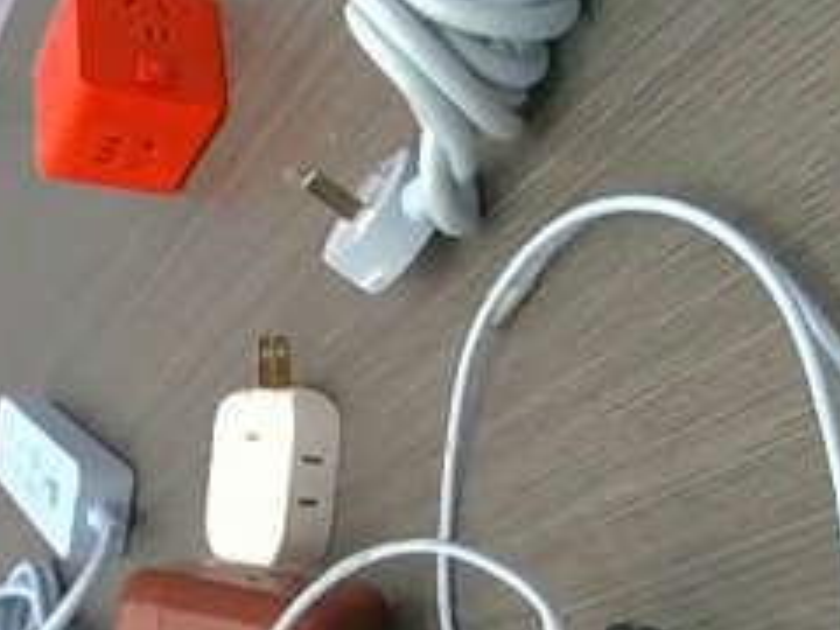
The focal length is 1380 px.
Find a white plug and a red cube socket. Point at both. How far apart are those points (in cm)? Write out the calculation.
White plug: pixel (271, 470), depth ≈ 41.9 cm
Red cube socket: pixel (131, 85), depth ≈ 50.8 cm
Offset across the image ≈ 15.2 cm
Depth offset = 50.8 - 41.9 = 8.9 cm
Distance = sqrt(offset across the image^2 + depth offset^2) = sqrt(15.2^2 + 8.9^2) = 17.6 cm
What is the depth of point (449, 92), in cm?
30.0
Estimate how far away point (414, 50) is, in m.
0.295
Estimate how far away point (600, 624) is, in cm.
29.1
